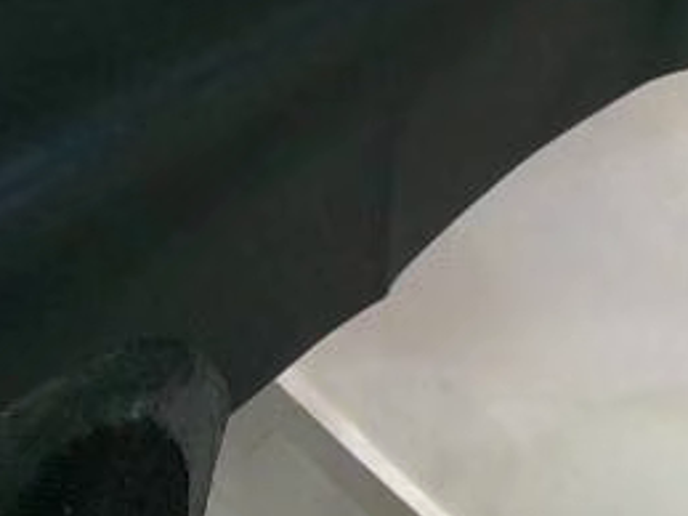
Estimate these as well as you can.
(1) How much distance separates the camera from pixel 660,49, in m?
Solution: 0.434 meters.
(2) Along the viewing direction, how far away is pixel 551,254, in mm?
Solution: 611 millimeters.
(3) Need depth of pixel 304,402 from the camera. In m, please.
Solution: 0.871 meters.
